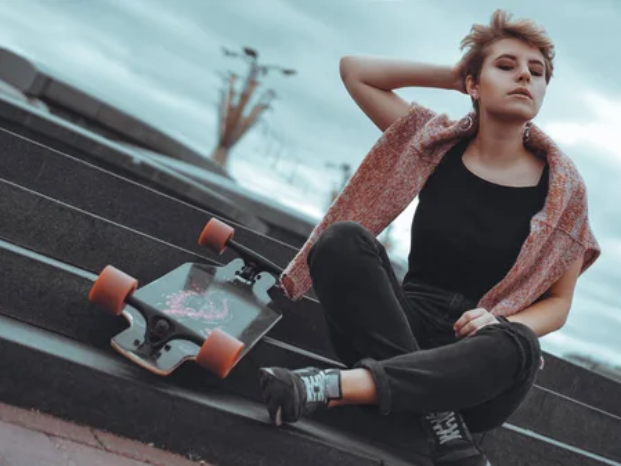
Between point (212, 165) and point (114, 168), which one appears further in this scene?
point (212, 165)

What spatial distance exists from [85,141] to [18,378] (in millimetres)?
2987

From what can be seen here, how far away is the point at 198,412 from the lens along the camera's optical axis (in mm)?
2558

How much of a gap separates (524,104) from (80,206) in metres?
2.18

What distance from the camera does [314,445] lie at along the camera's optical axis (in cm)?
265

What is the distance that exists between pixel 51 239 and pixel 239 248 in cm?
76

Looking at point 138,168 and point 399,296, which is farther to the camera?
point 138,168

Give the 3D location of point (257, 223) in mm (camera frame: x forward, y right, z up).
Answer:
(6218, -407, 75)

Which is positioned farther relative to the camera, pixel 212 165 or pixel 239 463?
pixel 212 165

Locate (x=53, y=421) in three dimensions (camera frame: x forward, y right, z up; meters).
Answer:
(2.40, -0.77, -0.56)

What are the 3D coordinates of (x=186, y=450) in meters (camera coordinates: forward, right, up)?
(2.56, -0.40, -0.69)

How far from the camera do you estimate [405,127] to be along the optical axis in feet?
11.0

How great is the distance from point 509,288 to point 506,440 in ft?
2.62

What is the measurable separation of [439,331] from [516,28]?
1.24 metres

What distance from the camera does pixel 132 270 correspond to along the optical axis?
324 centimetres

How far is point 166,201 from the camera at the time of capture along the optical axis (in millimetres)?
3989

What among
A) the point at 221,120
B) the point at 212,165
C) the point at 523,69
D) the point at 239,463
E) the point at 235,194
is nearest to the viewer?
the point at 239,463

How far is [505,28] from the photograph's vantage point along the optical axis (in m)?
3.20

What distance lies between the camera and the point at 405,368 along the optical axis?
8.33ft

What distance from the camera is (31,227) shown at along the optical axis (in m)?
3.22

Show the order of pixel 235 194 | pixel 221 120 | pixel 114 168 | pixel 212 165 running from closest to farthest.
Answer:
pixel 114 168 → pixel 235 194 → pixel 212 165 → pixel 221 120

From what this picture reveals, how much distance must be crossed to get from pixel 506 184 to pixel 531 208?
5.7 inches

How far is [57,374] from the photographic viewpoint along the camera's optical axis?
244 centimetres
